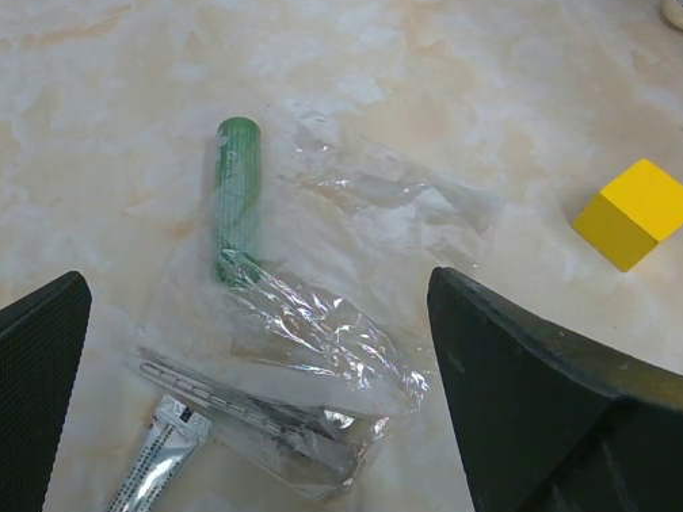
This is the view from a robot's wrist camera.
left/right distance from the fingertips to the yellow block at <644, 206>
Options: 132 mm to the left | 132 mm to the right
132 mm to the right
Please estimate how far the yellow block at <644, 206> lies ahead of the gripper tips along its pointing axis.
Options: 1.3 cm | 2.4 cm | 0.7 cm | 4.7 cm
4.7 cm
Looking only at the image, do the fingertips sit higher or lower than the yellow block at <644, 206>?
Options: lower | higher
lower
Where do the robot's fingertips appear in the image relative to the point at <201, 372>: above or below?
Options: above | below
above
